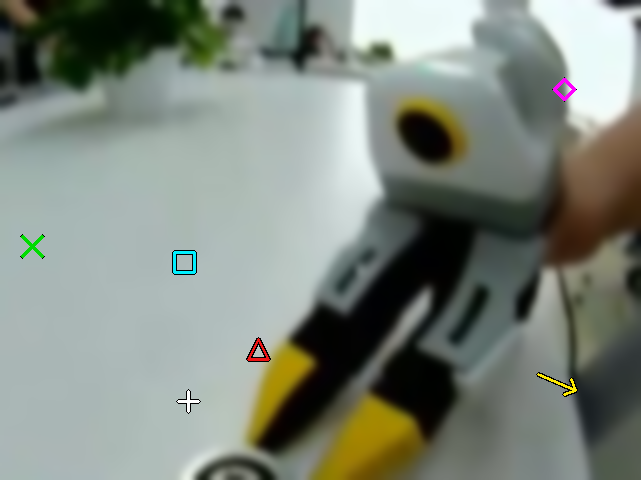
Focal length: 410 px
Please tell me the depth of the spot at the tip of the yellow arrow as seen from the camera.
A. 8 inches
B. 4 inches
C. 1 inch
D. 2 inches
A
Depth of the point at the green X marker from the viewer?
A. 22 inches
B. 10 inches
B
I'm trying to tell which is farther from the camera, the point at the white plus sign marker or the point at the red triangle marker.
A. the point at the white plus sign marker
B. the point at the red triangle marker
B
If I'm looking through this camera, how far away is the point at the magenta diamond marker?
5 inches
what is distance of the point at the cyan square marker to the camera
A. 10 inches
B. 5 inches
A
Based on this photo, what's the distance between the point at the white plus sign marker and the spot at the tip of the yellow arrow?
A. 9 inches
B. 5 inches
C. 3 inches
A
